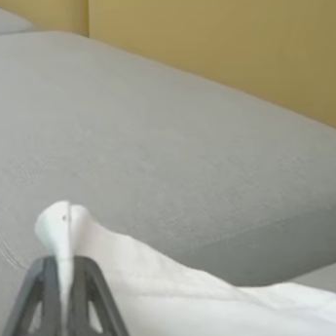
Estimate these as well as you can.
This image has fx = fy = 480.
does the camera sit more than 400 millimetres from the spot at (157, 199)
yes

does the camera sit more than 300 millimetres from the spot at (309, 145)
yes

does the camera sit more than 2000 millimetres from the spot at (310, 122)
no

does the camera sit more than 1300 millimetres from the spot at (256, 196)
no

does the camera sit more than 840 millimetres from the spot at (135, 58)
yes

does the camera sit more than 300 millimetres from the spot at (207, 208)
yes

